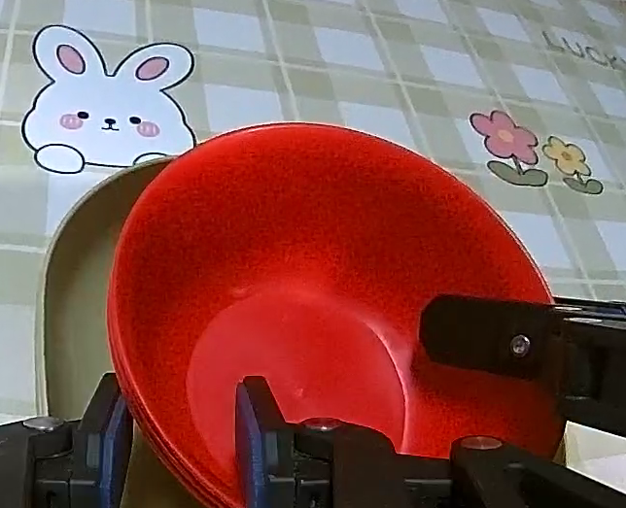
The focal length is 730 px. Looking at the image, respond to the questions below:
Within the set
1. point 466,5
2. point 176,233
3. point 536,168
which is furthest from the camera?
point 466,5

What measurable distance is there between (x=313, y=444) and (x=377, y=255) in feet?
0.360

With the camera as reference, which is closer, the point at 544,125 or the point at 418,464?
the point at 418,464

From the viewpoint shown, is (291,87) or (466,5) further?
(466,5)

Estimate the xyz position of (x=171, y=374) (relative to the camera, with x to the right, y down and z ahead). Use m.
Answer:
(-0.035, 0.030, 0.176)

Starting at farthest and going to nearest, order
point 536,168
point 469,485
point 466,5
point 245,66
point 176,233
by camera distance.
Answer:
point 466,5 > point 536,168 > point 245,66 > point 176,233 > point 469,485

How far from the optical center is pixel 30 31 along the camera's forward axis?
0.307 meters

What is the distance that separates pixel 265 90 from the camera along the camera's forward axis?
33.6cm

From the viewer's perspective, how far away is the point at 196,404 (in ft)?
0.589

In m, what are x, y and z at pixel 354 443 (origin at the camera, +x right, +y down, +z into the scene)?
(0.006, 0.027, 0.101)

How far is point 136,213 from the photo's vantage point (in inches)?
6.19

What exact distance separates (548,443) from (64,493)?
121 millimetres

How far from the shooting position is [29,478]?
0.083 meters

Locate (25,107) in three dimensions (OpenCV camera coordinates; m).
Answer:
(-0.117, -0.060, 0.277)

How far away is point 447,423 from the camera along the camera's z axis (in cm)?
19.8

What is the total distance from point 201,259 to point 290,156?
3.7 cm

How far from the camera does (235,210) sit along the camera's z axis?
0.634ft

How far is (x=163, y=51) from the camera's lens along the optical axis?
1.078ft

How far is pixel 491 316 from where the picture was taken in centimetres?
18.1

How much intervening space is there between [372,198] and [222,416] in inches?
2.91

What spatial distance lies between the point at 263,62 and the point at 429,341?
0.200 m

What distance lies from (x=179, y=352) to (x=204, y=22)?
0.738ft
